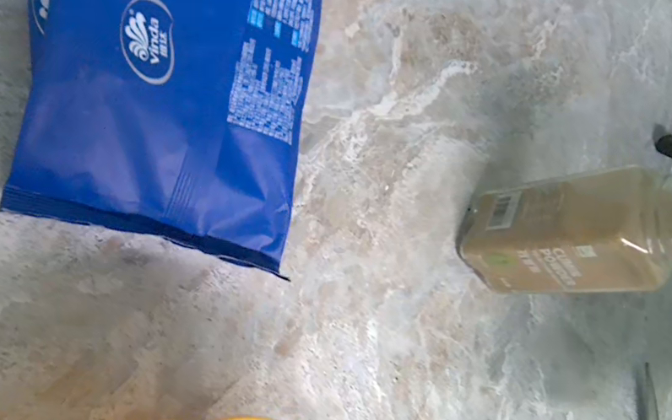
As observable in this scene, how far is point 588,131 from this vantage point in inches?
17.24

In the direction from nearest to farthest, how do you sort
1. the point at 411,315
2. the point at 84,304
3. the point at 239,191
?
the point at 84,304 → the point at 239,191 → the point at 411,315

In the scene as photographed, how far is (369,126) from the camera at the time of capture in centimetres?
29.8

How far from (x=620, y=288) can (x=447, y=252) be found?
7.8 centimetres

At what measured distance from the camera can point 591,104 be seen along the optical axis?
0.444 meters

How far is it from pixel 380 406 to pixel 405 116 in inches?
5.51

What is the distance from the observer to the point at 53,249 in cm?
18.7

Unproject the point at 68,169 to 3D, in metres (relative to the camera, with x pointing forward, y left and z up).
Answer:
(0.178, 0.090, 0.013)

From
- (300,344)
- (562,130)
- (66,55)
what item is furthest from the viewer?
(562,130)

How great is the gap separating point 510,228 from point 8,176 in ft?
0.786

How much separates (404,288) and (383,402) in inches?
2.16

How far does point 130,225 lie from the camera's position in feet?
0.632

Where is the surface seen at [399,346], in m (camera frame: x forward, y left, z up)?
(0.295, -0.029, -0.065)

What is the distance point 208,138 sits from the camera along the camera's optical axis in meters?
0.206

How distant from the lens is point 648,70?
1.665 feet

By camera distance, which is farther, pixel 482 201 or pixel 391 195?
pixel 482 201

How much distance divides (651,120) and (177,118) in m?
0.422

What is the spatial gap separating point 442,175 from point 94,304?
0.668 ft

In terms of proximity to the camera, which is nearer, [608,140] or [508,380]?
[508,380]

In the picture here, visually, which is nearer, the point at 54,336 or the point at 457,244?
the point at 54,336

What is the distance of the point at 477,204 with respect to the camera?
0.339m

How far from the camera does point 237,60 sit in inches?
8.46

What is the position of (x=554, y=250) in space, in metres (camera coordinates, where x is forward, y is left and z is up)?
(0.295, -0.098, -0.019)
